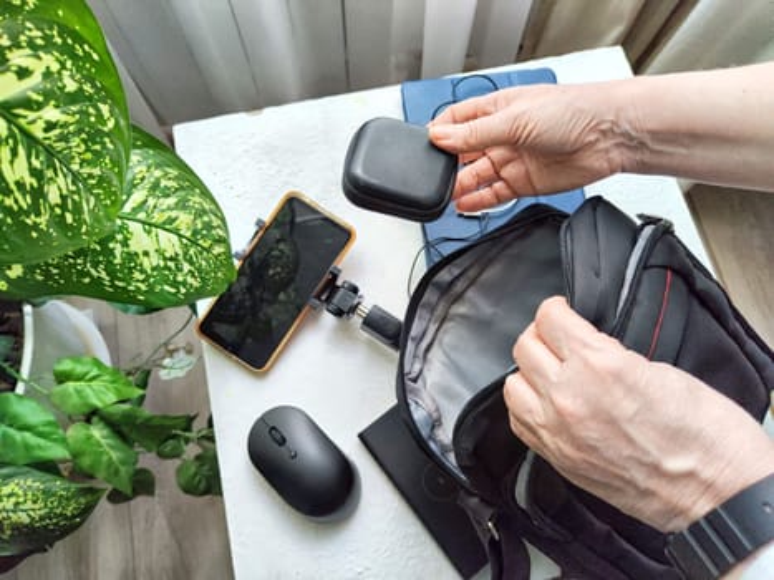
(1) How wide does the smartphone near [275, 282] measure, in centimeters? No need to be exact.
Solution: 7 cm
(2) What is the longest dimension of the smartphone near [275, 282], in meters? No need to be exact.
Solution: 0.16 m
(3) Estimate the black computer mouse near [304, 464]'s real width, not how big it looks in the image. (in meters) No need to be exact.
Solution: 0.06 m
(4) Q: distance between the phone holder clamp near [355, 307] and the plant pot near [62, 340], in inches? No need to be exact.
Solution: 11 in
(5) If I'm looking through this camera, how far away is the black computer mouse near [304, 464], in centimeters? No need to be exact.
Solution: 78 cm
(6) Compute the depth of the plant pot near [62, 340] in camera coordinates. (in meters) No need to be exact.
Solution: 0.89 m
